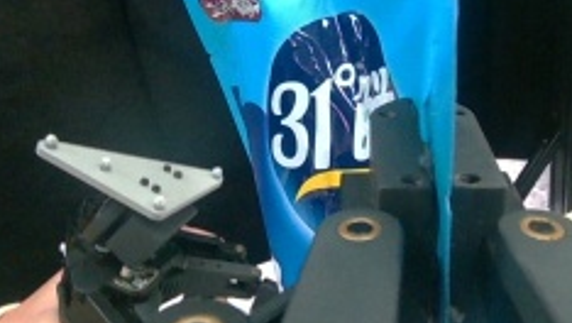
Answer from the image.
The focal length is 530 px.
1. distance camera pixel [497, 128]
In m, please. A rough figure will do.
1.5 meters.
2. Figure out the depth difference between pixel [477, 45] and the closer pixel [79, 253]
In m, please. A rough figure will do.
1.0 meters.
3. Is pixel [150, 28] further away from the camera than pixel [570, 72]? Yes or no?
No.
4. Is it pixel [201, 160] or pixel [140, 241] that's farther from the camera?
Pixel [201, 160].
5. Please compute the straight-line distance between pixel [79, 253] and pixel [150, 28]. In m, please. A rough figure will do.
0.8 meters.
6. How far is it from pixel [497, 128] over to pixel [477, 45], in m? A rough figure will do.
0.3 meters.
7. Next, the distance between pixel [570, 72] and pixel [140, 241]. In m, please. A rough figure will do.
1.3 meters.
